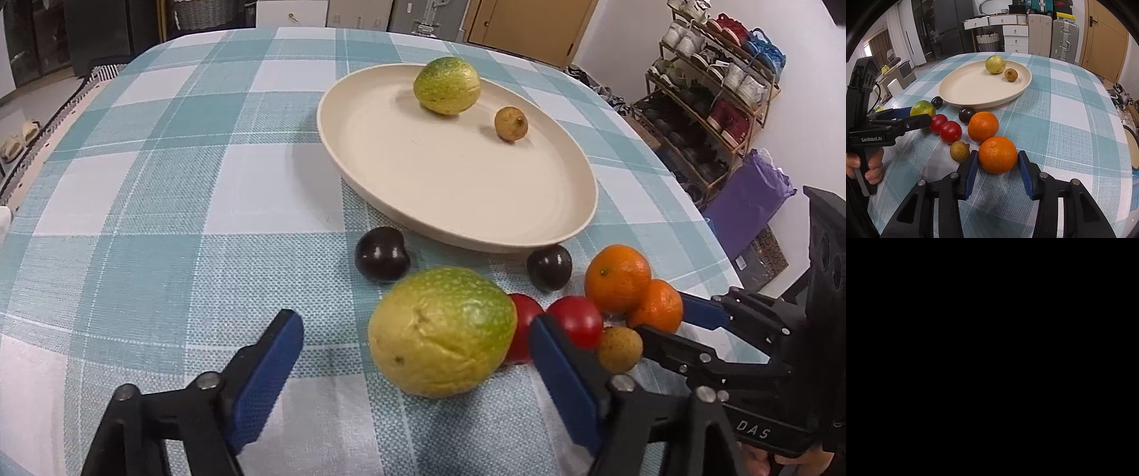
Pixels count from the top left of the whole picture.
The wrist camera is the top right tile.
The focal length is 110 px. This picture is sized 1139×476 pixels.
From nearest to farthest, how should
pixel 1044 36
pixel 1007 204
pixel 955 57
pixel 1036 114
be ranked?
pixel 1007 204, pixel 1036 114, pixel 955 57, pixel 1044 36

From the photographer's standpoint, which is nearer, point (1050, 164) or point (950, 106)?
point (1050, 164)

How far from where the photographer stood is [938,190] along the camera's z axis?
6.4cm

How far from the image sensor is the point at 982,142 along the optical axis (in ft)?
0.42

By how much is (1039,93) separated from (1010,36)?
157.6cm

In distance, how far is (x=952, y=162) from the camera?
0.13 meters

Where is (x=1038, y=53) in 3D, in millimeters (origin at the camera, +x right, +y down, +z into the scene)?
(572, -1027, 1250)

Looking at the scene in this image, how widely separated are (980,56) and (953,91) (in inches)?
11.30

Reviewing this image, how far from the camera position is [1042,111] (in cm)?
17.3

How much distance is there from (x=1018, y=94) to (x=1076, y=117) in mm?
110

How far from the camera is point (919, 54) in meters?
1.94

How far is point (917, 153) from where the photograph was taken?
0.468ft

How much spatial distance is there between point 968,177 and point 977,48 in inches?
82.30

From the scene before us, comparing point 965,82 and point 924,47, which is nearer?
point 965,82

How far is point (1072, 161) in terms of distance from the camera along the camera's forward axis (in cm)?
11.6

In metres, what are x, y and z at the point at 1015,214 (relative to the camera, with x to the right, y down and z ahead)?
(0.018, 0.091, 0.089)

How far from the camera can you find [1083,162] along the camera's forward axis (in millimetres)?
111

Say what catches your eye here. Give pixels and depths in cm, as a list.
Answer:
- small brown fruit (960, 151): 11.7 cm
- plum (967, 115): 15.6 cm
